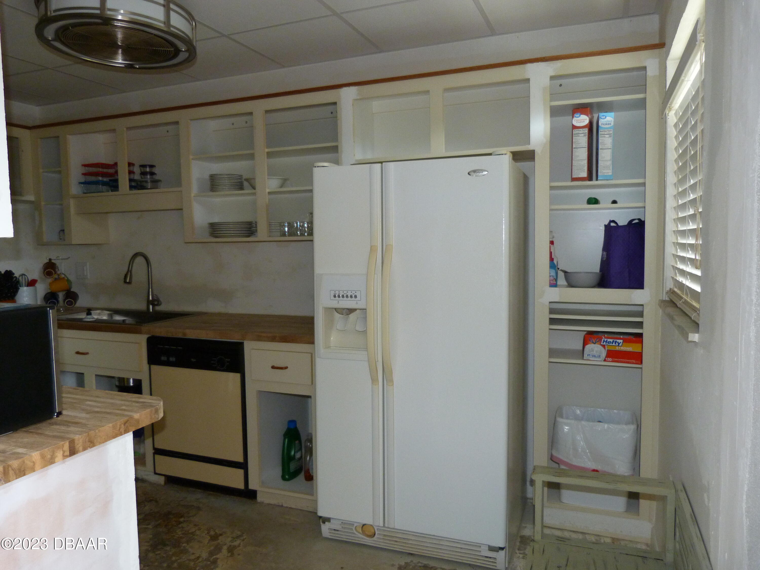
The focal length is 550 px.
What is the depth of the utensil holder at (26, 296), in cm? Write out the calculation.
Opposite edges: (15, 296), (37, 296)
Real size: about 14.7 cm
Size in pixels = 37 - 15 = 22 px
Distance = focal length * real size / size in pixels = 550 * 14.7 / 22 = 367.5 cm
